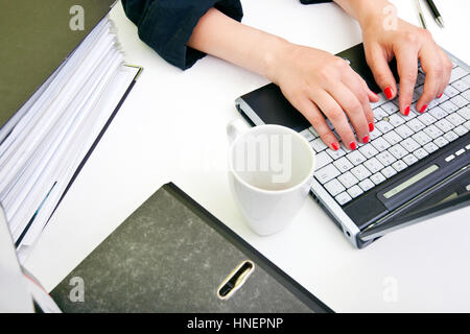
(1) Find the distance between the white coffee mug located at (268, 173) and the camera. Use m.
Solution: 0.543 m
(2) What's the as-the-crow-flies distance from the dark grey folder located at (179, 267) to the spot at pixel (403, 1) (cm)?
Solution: 58.7 cm
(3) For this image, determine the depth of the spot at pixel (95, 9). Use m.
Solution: 0.585 m
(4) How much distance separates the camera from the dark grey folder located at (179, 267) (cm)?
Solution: 48.0 cm
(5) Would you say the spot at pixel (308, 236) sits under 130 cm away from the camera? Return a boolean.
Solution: True
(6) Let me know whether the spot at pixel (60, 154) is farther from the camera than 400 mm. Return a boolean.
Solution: True
